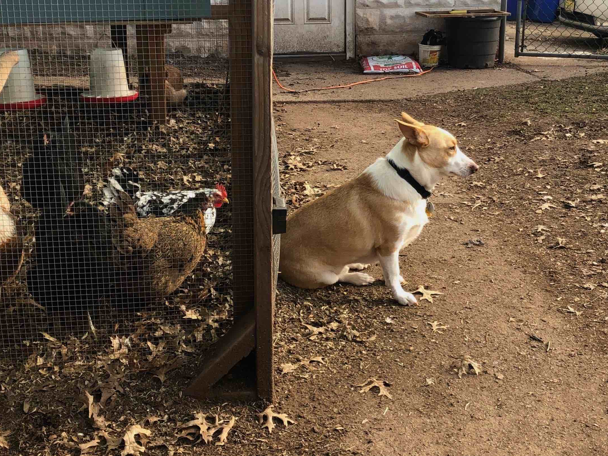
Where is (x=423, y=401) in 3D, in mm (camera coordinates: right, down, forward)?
(576, 834, 3288)

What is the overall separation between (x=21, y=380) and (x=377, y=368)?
176cm

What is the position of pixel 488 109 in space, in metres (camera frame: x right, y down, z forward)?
(2.20, -1.41, 8.11)

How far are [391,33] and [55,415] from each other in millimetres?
9134

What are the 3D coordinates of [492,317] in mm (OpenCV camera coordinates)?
(1107, 522, 3997)

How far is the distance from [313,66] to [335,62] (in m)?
0.42

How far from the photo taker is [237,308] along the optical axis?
324 centimetres

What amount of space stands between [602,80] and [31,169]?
26.2 ft

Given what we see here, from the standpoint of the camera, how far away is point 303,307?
4.12m

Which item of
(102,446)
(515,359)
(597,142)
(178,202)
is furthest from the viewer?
(597,142)

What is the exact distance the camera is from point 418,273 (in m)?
4.59

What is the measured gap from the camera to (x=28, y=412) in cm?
312

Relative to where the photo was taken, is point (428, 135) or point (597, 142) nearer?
point (428, 135)

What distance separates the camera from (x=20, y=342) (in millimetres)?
3571

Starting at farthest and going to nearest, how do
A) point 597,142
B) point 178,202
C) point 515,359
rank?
point 597,142 > point 178,202 > point 515,359

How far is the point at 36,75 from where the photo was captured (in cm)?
743

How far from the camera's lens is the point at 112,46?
23.5 ft

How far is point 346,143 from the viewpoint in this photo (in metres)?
7.23

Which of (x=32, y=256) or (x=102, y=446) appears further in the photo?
(x=32, y=256)

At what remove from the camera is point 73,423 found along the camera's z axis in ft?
10.1

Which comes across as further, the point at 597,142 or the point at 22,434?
the point at 597,142

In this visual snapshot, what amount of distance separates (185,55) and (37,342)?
4.74m

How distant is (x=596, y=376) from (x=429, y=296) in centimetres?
112
